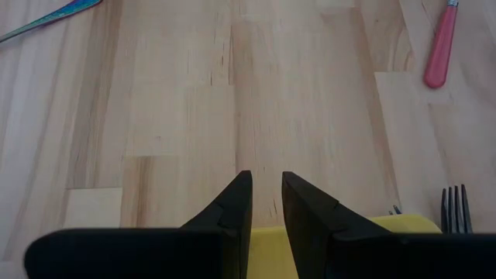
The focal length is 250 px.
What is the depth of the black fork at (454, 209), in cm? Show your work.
Physical size ≈ 2.1 cm
Edges: (441, 210), (468, 208)
Apparent size = √((468 - 441)² + (210 - 208)²) = 27 px
Distance = focal length × physical size / apparent size = 250 × 2.1 / 27 = 19.4 cm
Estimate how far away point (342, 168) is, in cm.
21.8
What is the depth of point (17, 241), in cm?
18.9
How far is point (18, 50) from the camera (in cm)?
23.3
